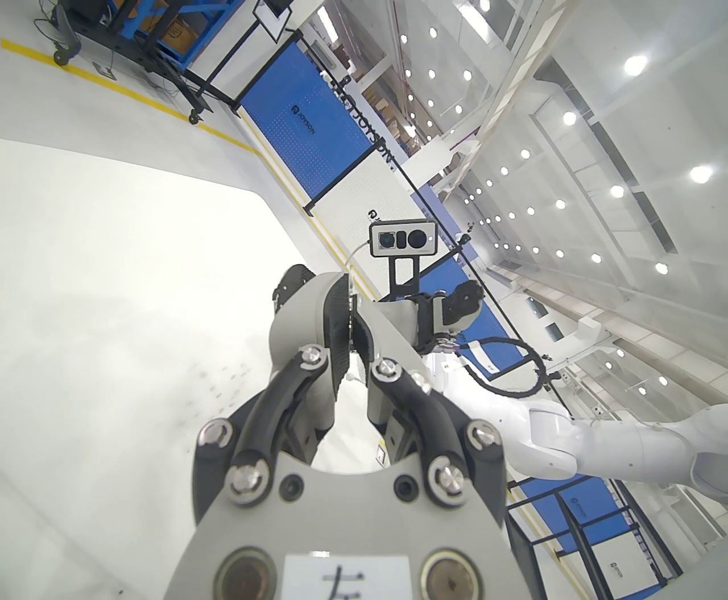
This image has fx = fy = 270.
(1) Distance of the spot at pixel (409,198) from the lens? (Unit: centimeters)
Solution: 279.1 centimeters
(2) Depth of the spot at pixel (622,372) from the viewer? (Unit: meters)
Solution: 4.818 meters
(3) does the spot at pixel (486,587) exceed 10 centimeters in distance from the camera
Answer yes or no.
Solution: no
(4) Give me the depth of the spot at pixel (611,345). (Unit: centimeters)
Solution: 472.6 centimeters
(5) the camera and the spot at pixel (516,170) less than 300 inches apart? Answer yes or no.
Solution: yes
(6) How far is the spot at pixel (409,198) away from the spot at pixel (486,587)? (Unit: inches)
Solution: 118.6 inches
